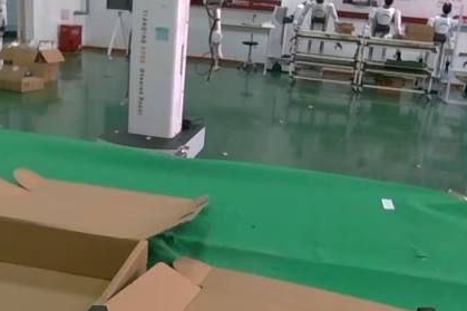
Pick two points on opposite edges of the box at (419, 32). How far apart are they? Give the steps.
Real span ≈ 37.9 cm
Endpoints: (404, 30), (434, 35)
Apparent span = √((434 − 404)² + (35 − 30)²) = 30 px
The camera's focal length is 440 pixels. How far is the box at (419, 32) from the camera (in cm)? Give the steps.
Distance = focal length × real span ÷ apparent span = 440 × 37.9 ÷ 30 = 555.9 cm
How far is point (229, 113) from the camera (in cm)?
440.4
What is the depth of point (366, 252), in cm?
55.7
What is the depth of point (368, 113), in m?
4.847
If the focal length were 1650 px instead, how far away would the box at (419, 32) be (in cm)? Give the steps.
Distance = focal length × real span ÷ apparent span = 1650 × 37.9 ÷ 30 = 2084.5 cm
